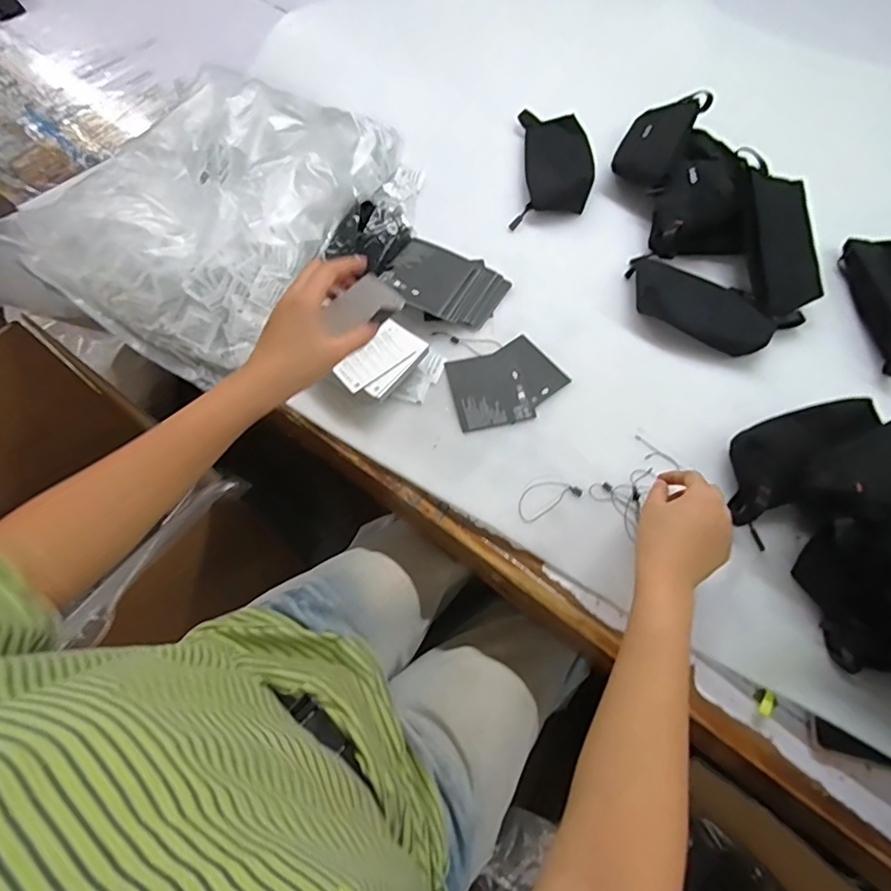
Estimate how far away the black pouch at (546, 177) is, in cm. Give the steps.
Edges: (523, 109), (513, 230)
Actual size ≈ 17.8 cm
Size in pixels = √((523 - 513)² + (230 - 109)²) = 121 px
Focal length ≈ 530 px
Distance = focal length × actual size / size in pixels = 530 × 17.8 / 121 = 78.0 cm
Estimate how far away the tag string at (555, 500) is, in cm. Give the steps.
Edges: (520, 520), (581, 487)
Actual size ≈ 7.5 cm
Size in pixels = √((581 - 520)² + (520 - 487)²) = 69 px
Distance = focal length × actual size / size in pixels = 530 × 7.5 / 69 = 57.6 cm
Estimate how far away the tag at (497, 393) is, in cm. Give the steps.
Edges: (458, 420), (538, 405)
Actual size ≈ 9.6 cm
Size in pixels = √((538 - 458)² + (420 - 405)²) = 81 px
Distance = focal length × actual size / size in pixels = 530 × 9.6 / 81 = 62.8 cm
